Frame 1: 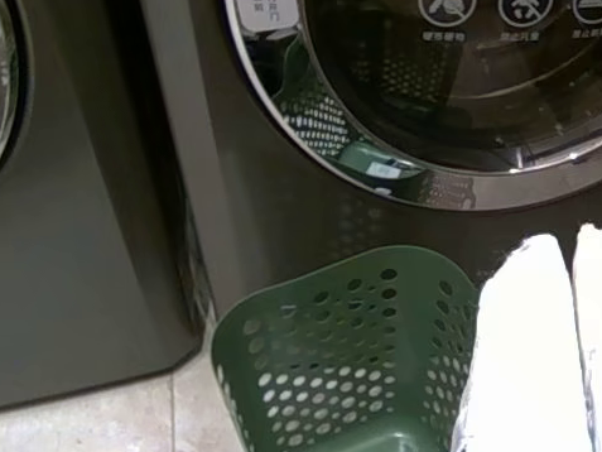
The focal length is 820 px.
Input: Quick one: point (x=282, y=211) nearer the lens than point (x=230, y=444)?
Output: Yes
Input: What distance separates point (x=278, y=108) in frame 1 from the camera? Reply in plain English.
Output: About 802 mm.
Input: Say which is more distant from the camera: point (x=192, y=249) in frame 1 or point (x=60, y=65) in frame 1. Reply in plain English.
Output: Probably point (x=192, y=249) in frame 1.
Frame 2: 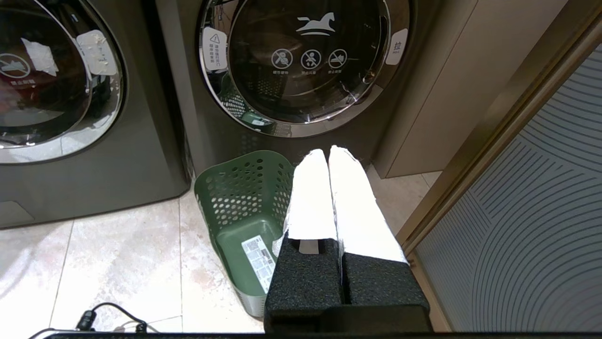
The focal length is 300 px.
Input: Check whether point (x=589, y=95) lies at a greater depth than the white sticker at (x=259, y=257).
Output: No
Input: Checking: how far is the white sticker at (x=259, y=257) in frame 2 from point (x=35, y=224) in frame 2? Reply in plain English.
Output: Just about 732 mm.
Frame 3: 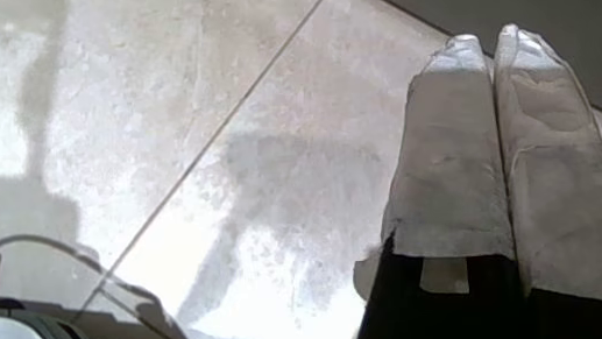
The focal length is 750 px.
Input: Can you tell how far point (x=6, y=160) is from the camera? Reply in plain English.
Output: Close to 767 mm.
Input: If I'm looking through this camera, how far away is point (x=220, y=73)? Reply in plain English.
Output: 768 mm, roughly.
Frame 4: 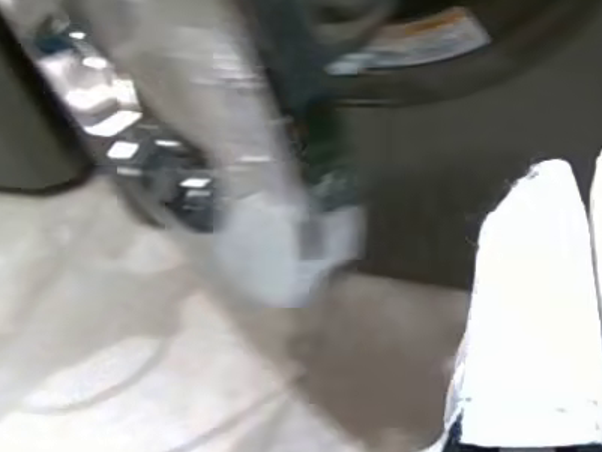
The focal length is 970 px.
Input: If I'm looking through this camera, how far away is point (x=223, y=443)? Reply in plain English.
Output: Roughly 1010 mm from the viewpoint.
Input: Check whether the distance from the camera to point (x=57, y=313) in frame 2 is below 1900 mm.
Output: Yes
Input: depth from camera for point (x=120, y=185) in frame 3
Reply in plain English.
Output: 752 mm from the camera.
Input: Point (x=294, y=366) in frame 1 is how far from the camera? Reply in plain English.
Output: That's 922 mm.
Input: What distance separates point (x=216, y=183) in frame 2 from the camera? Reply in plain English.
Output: 859 mm or so.
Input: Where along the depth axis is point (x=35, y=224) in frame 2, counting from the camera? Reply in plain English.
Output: Depth: 974 mm.
